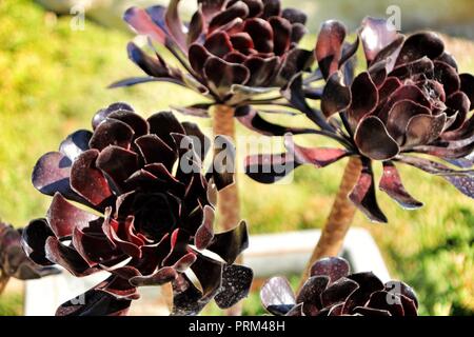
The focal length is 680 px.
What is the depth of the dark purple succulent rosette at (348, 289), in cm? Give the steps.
Edges: (259, 291), (415, 292)
True size ~ 14.8 cm
Size in pixels = sqrt((415 - 259)**2 + (292 - 291)**2) = 156 px
Distance from the camera = focal length * true size / size in pixels = 680 * 14.8 / 156 = 64.5 cm
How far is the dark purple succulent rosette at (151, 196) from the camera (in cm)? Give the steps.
Edges: (22, 231), (248, 232)
True size ~ 21.7 cm
Size in pixels = sqrt((248 - 22)**2 + (232 - 231)**2) = 226 px
Distance from the camera = focal length * true size / size in pixels = 680 * 21.7 / 226 = 65.3 cm
